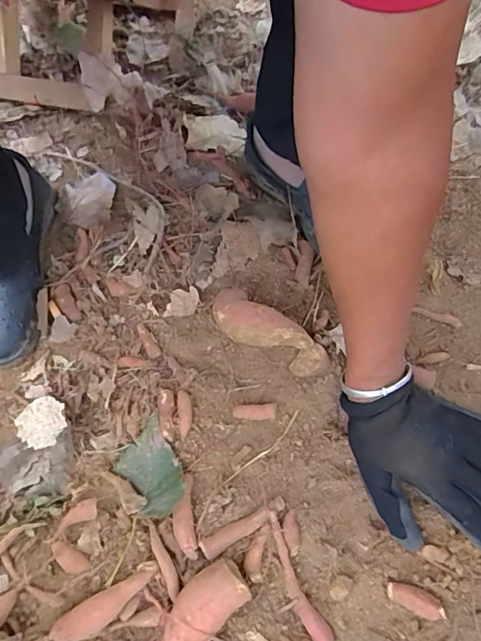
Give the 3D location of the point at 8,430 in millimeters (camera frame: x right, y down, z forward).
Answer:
(-219, 105, 449)

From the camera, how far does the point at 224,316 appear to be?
438 millimetres

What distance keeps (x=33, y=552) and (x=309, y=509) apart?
23.6cm

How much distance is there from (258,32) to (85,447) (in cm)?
59.9

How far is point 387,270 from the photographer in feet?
0.958

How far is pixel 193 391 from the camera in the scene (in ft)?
1.453

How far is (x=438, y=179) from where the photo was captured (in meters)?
0.255

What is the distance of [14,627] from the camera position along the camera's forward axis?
37.2 cm

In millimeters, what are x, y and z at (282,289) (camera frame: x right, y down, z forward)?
(46, -33, 492)

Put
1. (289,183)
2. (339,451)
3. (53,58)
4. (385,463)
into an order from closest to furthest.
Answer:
1. (385,463)
2. (339,451)
3. (289,183)
4. (53,58)

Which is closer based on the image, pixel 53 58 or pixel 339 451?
pixel 339 451

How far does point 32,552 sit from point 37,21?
0.715 m

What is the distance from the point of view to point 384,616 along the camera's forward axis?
0.346m

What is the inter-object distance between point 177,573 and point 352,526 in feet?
0.488

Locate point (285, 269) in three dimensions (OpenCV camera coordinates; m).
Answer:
(0.051, -0.056, 0.504)

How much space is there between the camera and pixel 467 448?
14.09 inches

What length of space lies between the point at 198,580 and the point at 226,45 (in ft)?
2.203

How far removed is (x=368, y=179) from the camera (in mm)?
253

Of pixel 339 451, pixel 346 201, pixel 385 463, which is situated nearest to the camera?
pixel 346 201

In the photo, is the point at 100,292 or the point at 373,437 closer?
the point at 373,437

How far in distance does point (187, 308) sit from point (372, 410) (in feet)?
0.726

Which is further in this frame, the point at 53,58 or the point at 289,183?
the point at 53,58

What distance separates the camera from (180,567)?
1.227ft
